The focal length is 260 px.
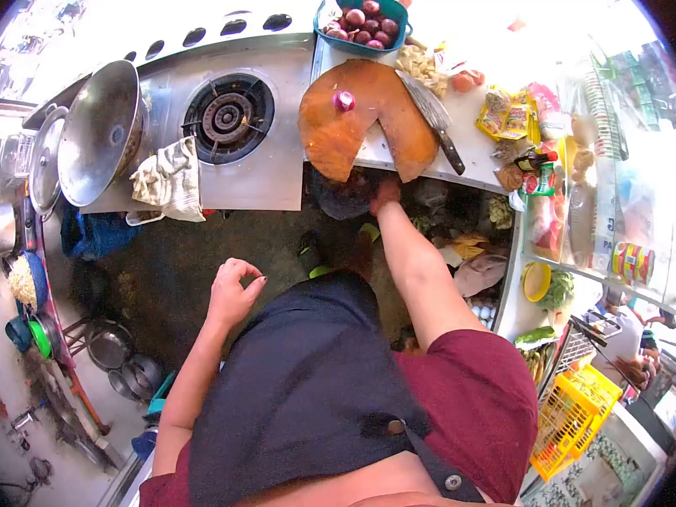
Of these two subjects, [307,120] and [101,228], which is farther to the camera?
[101,228]

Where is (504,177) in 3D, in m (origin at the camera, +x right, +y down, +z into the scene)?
(0.435, -0.200, 0.553)

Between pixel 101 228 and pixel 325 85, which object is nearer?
pixel 325 85

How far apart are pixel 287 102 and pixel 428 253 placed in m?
0.48

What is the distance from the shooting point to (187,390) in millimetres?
331

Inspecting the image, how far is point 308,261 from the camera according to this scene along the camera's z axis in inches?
53.81

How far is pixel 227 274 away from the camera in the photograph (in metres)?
0.47

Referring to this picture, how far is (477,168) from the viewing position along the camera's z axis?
1.833 ft

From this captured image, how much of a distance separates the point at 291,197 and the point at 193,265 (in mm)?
1100

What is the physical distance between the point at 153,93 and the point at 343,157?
0.64 meters

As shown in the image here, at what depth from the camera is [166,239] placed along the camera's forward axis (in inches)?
53.32

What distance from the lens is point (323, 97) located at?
1.682ft

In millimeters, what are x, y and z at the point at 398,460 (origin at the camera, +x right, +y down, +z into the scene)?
(51, 166, 155)

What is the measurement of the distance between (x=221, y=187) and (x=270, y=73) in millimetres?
332

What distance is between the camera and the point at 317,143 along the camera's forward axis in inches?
21.38

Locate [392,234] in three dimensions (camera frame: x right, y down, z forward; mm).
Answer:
(114, -40, 536)

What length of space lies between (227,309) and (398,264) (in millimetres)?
329

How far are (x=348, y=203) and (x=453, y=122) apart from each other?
682 mm

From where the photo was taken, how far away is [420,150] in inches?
21.69

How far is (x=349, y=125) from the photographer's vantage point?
531mm
